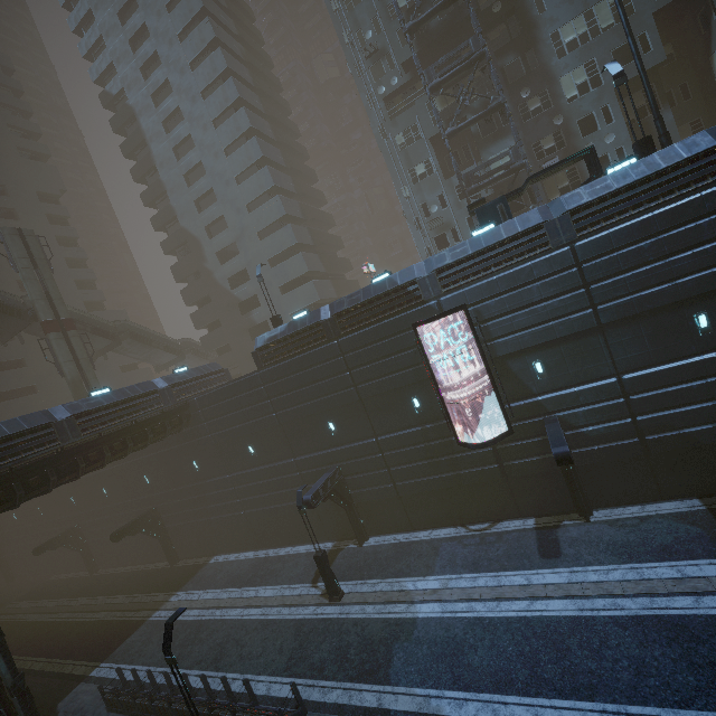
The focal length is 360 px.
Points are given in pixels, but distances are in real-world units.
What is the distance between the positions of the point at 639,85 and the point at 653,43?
2309 millimetres

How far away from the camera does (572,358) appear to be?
16.0 m

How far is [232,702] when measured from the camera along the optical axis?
12797mm

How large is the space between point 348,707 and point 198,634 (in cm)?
1111

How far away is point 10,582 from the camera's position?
4175 cm

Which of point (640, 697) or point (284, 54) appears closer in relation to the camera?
point (640, 697)

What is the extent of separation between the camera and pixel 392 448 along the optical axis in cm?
2008

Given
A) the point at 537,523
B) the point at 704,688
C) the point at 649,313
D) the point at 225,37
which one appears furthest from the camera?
the point at 225,37

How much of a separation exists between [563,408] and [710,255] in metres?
7.86

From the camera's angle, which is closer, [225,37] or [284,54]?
[225,37]

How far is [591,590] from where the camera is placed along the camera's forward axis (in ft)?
42.5

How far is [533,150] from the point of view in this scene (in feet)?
87.8

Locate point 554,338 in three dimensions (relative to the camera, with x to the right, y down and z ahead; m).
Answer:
(8.75, -0.87, 15.96)

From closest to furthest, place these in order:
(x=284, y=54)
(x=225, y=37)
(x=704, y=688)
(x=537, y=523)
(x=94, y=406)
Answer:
(x=704, y=688) → (x=537, y=523) → (x=94, y=406) → (x=225, y=37) → (x=284, y=54)

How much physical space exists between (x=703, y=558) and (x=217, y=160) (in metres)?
45.4

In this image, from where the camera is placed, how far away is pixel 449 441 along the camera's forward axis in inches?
738

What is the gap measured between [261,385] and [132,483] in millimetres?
17157

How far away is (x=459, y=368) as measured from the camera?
1780cm

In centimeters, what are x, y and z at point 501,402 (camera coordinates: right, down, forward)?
(681, 209, 1695)

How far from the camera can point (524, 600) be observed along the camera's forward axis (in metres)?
13.7

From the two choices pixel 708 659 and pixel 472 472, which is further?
pixel 472 472

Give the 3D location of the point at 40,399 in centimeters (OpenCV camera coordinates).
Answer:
(-3364, 445, 3797)

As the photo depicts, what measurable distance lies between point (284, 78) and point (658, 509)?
251 ft
